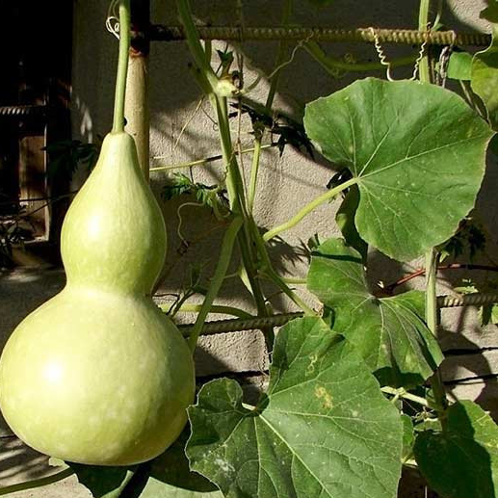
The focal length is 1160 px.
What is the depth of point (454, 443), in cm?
125.7
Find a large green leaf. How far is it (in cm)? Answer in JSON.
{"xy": [305, 446], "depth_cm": 104.1}
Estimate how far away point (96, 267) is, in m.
0.98
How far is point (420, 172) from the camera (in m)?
1.13
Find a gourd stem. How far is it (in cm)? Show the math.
Position in the image: (216, 278)
Endpoints: (191, 351), (239, 216)
Apparent size = √((239 − 191)² + (351 − 216)²) = 143 px
Physical size ≈ 13.5 cm
Distance from the camera = focal length × physical size ÷ apparent size = 1160 × 13.5 ÷ 143 = 109.5 cm
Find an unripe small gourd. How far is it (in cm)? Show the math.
Position in the image: (101, 331)
Endpoints: (87, 461), (124, 135)
Apparent size = √((124 − 87)² + (461 − 135)²) = 328 px
Physical size ≈ 27.3 cm
Distance from the camera = focal length × physical size ÷ apparent size = 1160 × 27.3 ÷ 328 = 96.5 cm
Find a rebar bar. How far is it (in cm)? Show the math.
Position in the image: (327, 34)
Endpoints: (150, 31), (488, 39)
Apparent size = √((488 − 150)² + (39 − 31)²) = 338 px
Physical size ≈ 35.1 cm
Distance from the camera = focal length × physical size ÷ apparent size = 1160 × 35.1 ÷ 338 = 120.5 cm
